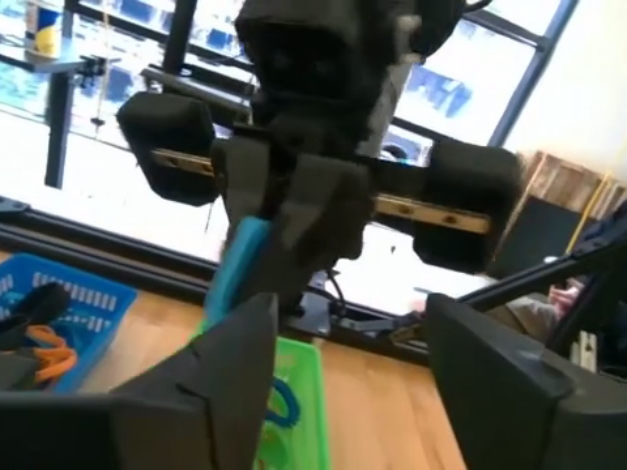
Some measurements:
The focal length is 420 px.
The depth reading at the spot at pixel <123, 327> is 41.6 centimetres.
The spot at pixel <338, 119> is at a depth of 19.2 centimetres.
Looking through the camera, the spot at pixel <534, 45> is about 285.3 centimetres away.
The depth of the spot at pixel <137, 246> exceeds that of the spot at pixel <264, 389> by 42.7 centimetres.
